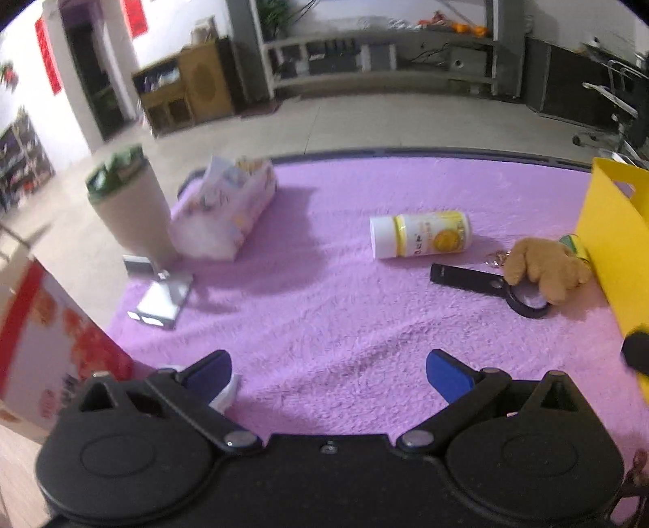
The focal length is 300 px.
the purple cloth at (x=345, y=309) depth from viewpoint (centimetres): 28.7
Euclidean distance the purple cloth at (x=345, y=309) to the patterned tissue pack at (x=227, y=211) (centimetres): 17.5
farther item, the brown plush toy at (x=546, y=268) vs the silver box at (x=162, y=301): silver box
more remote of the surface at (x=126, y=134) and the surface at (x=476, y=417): surface at (x=126, y=134)
